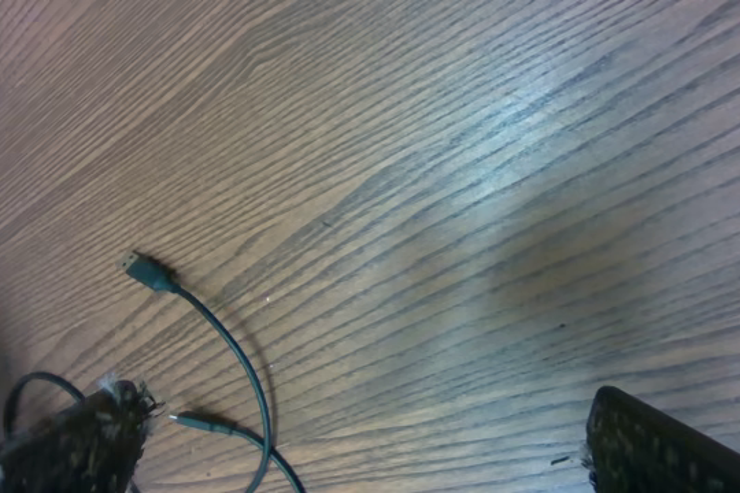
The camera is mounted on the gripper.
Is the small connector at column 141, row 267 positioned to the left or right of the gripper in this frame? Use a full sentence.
The side of the gripper that the small connector at column 141, row 267 is on is the left.
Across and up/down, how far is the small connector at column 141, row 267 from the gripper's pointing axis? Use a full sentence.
In the end effector's frame, pointing the fingers straight at the small connector at column 141, row 267 calls for a shift of 145 millimetres left and 56 millimetres down.
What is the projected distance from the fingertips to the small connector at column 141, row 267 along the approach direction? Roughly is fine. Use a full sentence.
The axial distance from the jaws to the small connector at column 141, row 267 is 171 millimetres.
